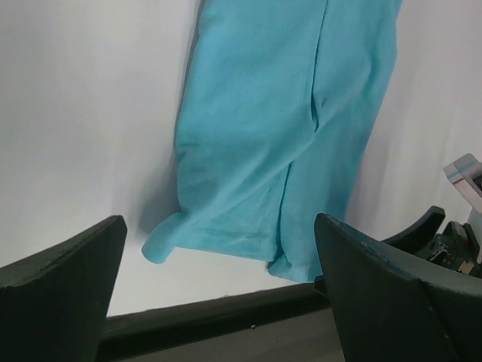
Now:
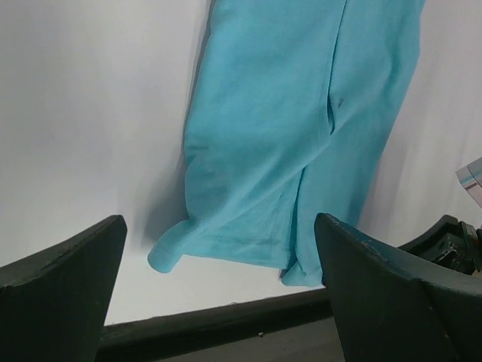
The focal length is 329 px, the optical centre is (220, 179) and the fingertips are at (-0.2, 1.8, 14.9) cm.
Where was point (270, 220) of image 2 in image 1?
[259, 214]
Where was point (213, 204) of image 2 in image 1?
[204, 198]
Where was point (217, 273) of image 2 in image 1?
[209, 265]
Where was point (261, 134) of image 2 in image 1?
[248, 132]
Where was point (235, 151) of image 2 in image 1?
[224, 148]
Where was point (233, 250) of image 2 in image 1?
[224, 243]
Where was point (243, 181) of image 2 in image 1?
[232, 176]
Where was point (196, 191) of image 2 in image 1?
[187, 186]
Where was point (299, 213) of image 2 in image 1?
[287, 207]
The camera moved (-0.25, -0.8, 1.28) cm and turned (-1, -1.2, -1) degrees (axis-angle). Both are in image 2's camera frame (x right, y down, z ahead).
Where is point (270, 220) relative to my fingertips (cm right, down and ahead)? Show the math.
In image 1: (259, 214)
Lens distortion: small
Corrected for the turn = (259, 214) rotated by (1, 1.2, 1) degrees = (265, 209)
Shift in y = 209 - 220 = -11 px
Pixels from centre = 209 - 179 = 30 px
Depth = (focal length · move down - pixels from centre · move ahead) / shift = (329 · (-0.8) - 30 · 1.28) / (-11) = (-263.2 - 38.4) / (-11) = -301.6 / (-11) = 27.4 cm
Right of the camera = (x - centre x) · depth / focal length = (270 - 220) · 27.4 / 329 = 4.2 cm
Down from the camera = (y - centre y) · depth / focal length = (220 - 179) · 27.4 / 329 = 3.4 cm
Offset = (right, down, depth) - fingertips = (4.2, 3.4, 27.4) - (-0.2, 1.8, 14.9) = (4.4, 1.6, 12.5) cm
If I closed now, would that point be between the fingertips? no
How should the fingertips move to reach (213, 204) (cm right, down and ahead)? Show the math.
In image 1: (204, 198)
Lens distortion: small
Corrected for the turn = (204, 198) rotated by (1, 1.2, 1) degrees = (211, 192)
Shift in y = 192 - 204 = -12 px
Pixels from centre = 192 - 179 = 13 px
Depth = (focal length · move down - pixels from centre · move ahead) / shift = (329 · (-0.8) - 13 · 1.28) / (-12) = (-263.2 - 16.64) / (-12) = -279.84 / (-12) = 23.3 cm
Right of the camera = (x - centre x) · depth / focal length = (213 - 220) · 23.3 / 329 = -0.5 cm
Down from the camera = (y - centre y) · depth / focal length = (204 - 179) · 23.3 / 329 = 1.8 cm
Offset = (right, down, depth) - fingertips = (-0.5, 1.8, 23.3) - (-0.2, 1.8, 14.9) = (-0.3, 0.0, 8.4) cm
If I closed now, would that point be between the fingertips? no
